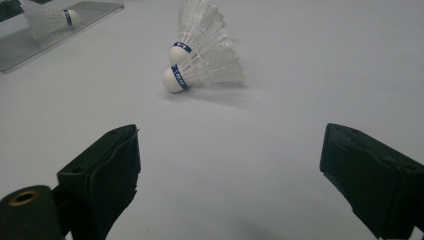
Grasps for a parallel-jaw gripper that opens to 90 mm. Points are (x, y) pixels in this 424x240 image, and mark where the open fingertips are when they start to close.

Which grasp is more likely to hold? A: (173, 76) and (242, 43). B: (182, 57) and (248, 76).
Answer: B

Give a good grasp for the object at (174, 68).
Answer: [[185, 52], [253, 74]]

